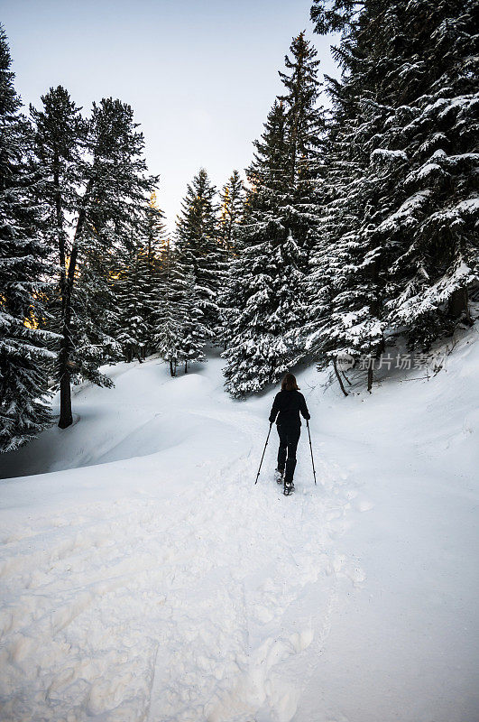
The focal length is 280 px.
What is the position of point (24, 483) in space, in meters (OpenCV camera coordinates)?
(-3.78, 2.15, 4.94)

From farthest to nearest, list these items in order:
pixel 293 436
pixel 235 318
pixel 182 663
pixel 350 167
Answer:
pixel 235 318 > pixel 350 167 > pixel 293 436 > pixel 182 663

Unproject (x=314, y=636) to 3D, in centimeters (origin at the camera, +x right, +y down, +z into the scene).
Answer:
(66, 243, 247)

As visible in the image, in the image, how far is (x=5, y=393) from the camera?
10266 millimetres

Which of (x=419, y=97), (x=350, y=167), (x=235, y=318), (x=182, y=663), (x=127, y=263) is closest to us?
(x=182, y=663)

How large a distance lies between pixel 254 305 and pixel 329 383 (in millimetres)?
5777

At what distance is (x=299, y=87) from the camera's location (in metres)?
15.8

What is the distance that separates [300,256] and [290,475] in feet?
41.8

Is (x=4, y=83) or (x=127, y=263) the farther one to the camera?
(x=127, y=263)

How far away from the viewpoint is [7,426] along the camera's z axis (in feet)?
32.0

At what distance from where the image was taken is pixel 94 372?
539 inches

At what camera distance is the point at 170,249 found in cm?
2805

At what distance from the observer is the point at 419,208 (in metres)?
8.16

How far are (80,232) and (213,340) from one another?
14.5 metres

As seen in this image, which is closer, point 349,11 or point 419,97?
point 419,97

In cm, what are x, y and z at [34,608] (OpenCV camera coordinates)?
(-182, 221, 250)

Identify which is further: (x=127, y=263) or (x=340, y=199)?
(x=127, y=263)

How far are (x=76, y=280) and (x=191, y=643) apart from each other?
13.9 meters

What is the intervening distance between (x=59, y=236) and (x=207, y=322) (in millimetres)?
13853

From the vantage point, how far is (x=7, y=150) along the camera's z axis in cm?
970

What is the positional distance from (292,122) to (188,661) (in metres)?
21.5

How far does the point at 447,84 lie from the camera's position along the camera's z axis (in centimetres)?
745

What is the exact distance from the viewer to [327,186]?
1120 cm
